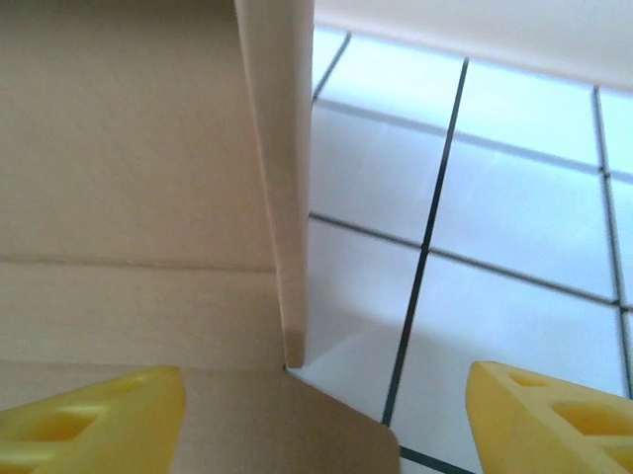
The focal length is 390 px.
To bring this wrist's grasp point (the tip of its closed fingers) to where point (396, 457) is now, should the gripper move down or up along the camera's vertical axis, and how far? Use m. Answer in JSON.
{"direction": "down", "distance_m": 0.051}

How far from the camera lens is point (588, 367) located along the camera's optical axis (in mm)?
176

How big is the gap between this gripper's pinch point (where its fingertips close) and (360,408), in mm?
80

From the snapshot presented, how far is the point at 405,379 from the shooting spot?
0.558ft

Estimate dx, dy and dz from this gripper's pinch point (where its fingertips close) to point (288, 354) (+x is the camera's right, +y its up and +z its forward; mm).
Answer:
(-14, -12, 67)

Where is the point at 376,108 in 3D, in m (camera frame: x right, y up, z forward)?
(0.043, 0.095, 0.277)

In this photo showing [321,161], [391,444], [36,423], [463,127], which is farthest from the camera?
[463,127]

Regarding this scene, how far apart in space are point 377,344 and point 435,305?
36 millimetres

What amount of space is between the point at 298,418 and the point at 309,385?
0.55 inches

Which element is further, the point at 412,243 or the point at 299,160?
the point at 412,243

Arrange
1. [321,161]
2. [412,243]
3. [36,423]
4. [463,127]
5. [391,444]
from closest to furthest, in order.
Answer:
[36,423] < [391,444] < [412,243] < [321,161] < [463,127]

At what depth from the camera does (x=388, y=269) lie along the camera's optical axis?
0.662 feet

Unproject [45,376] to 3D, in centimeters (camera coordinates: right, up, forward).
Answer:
(-11.5, -5.8, 16.5)

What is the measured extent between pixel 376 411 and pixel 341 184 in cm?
12.8

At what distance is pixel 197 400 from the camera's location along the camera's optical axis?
162 millimetres

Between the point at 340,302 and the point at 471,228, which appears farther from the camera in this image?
the point at 471,228

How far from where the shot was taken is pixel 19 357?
16.9 cm

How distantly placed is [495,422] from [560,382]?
0.015m

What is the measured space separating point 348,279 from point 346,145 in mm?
99

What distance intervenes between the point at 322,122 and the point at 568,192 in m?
0.161

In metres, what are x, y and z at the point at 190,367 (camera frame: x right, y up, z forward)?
(-0.055, -0.055, 0.169)

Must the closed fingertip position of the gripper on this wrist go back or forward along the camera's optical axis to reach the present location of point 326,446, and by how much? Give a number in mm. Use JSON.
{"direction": "forward", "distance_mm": 61}

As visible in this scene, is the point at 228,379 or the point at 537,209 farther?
the point at 537,209

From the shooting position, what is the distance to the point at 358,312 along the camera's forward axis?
18.7cm

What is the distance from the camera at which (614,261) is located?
0.210 meters

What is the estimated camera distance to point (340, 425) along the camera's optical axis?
0.520 feet

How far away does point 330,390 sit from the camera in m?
0.166
